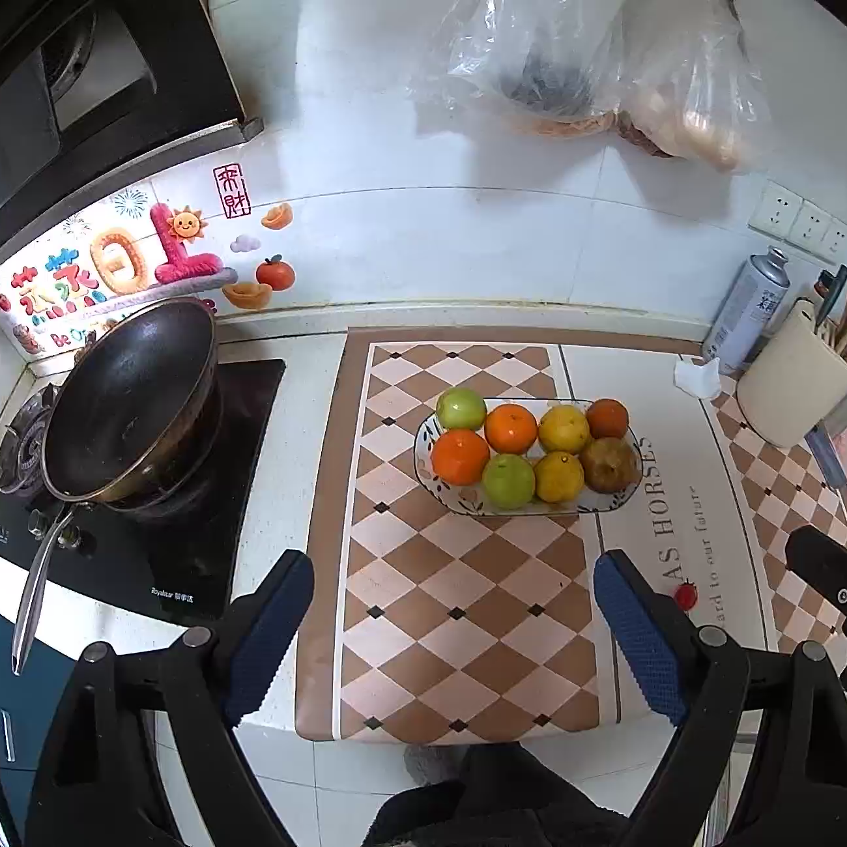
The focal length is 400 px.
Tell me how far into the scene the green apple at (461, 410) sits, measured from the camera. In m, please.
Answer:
About 0.444 m
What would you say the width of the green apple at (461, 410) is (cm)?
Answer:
About 5.7 cm
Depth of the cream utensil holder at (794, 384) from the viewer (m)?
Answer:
About 0.415 m
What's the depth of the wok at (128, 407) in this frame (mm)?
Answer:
About 433 mm
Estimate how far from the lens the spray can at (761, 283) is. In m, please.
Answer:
About 0.422 m
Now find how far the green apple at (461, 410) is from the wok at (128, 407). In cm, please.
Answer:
About 47.4 cm
